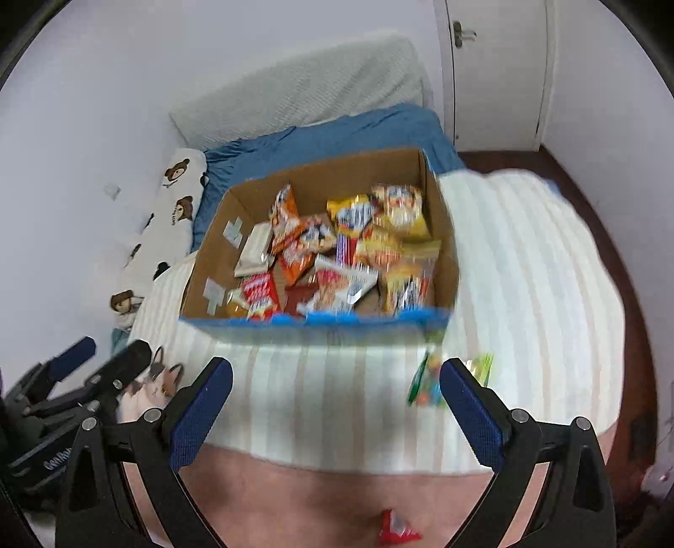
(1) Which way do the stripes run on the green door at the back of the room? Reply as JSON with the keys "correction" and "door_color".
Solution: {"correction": "The door is plain white, with no stripes.", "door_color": "white"}
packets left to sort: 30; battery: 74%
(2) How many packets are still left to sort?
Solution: There are 30 packets left to sort.
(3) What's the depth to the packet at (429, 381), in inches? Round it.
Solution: 11 in
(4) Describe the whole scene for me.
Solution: An open cardboard box full of colorful snack packets sits on a bed with a pale striped cover and a blue pillow or cloth behind it. One packet lies on the bed outside the box, and a small red one lies nearer the camera. Black gripper arms with blue pads reach in from the bottom, and a white door stands at the back of the room.
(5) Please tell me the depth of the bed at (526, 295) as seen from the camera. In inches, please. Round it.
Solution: 11 in
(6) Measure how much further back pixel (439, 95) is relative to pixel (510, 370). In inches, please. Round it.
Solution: 39 in
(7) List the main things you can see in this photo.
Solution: Bed, cardboard box, snack packets, pillows, door, gripper arms
